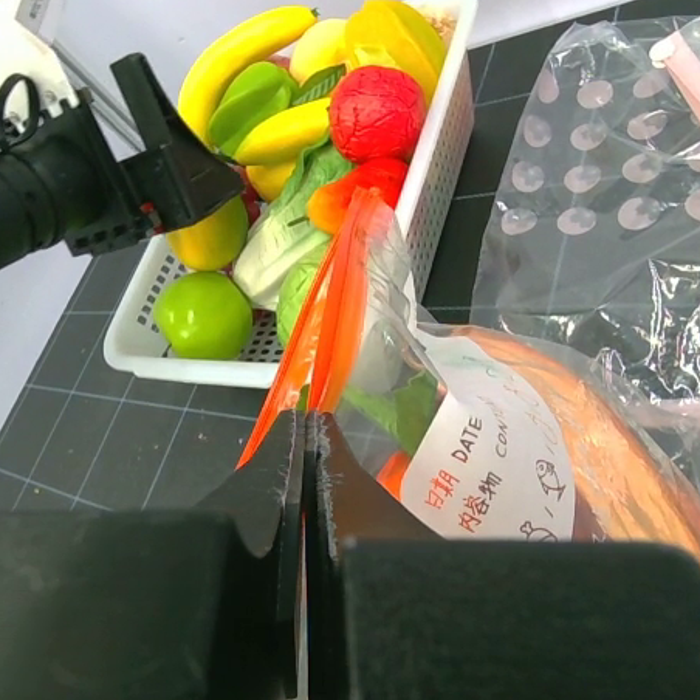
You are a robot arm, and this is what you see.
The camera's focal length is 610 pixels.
breadth of the wrinkled red fruit at pixel (378, 109) - 6.4 cm
range the bag at pixel (629, 253) to the wrinkled red fruit at pixel (378, 109) - 19.0 cm
